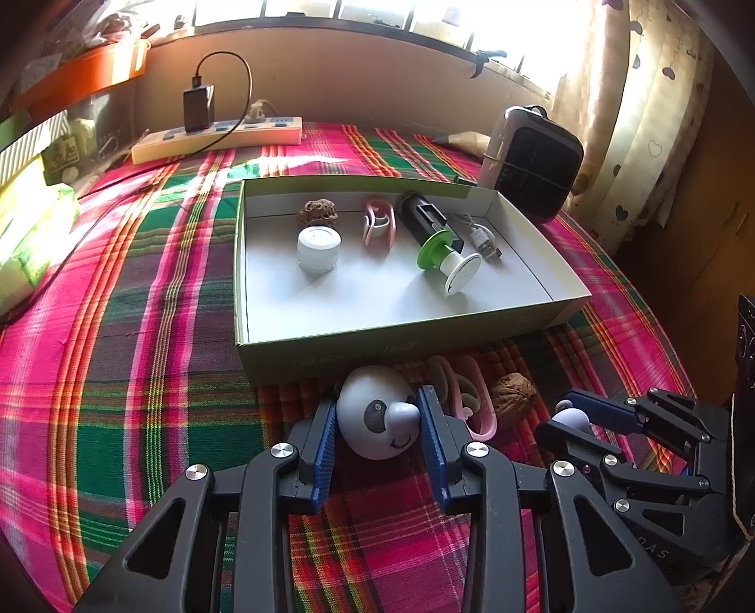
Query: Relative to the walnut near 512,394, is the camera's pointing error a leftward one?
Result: yes
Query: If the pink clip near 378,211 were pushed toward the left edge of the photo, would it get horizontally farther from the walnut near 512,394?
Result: yes
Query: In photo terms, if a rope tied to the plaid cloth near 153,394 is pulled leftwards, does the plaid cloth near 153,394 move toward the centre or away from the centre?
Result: away from the centre
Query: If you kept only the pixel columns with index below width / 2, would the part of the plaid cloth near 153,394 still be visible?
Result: yes
